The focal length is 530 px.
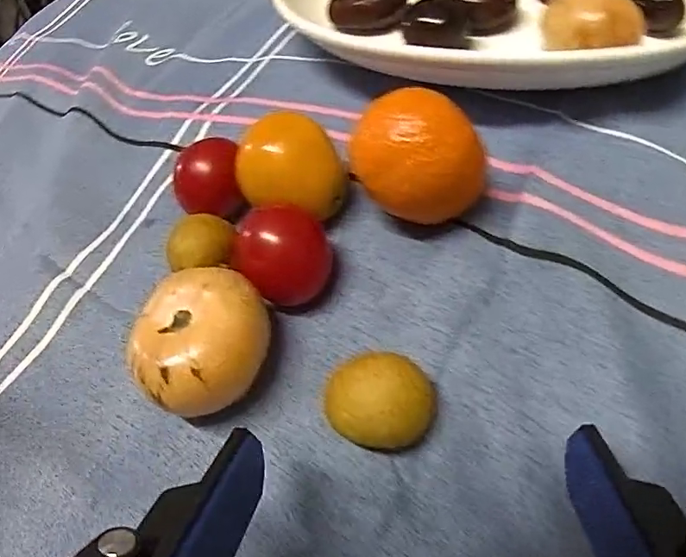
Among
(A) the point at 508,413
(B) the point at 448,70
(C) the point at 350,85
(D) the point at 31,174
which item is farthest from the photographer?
(D) the point at 31,174

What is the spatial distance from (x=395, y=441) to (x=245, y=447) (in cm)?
4.1

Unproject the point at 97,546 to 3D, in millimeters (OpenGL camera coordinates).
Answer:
(-41, -42, -71)

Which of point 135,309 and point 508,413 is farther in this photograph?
point 135,309

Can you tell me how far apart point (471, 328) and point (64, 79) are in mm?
342

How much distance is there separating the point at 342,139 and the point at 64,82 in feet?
0.808

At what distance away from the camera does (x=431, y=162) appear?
0.151m

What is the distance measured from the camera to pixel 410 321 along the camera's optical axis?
0.156 metres

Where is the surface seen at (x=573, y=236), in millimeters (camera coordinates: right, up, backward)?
(73, 14, -158)

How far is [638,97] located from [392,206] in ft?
0.408

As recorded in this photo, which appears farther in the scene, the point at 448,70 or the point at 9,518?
the point at 448,70

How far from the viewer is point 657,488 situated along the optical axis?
0.076m

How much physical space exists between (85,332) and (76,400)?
29mm

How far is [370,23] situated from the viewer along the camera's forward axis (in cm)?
24.1

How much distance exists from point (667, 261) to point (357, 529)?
122 millimetres

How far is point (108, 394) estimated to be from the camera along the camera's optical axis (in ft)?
0.550

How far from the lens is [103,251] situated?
213 mm

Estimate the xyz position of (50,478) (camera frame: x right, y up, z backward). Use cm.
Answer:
(-10.1, -6.5, -15.0)

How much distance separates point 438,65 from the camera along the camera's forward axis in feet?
0.600

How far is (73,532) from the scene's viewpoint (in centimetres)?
13.7

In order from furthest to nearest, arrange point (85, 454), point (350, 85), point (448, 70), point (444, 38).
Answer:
point (350, 85) > point (444, 38) > point (448, 70) > point (85, 454)

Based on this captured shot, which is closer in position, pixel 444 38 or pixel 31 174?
pixel 444 38

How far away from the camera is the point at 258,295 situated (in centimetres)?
15.4
